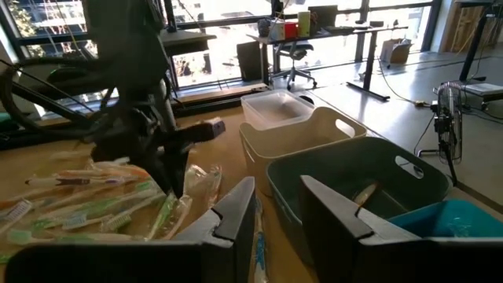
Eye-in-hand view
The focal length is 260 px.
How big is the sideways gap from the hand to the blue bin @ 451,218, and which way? Should be 0.216m right.
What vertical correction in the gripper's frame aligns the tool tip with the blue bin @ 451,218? The gripper should go 0.132m down.
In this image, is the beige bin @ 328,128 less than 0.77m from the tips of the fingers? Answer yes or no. Yes
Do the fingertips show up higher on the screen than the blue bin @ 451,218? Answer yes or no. Yes.
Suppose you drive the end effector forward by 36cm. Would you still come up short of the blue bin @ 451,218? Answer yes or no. No
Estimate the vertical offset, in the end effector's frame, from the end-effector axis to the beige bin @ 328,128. You'd move 0.102m down.
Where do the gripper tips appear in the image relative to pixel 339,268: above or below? In the image, the gripper tips are above pixel 339,268.
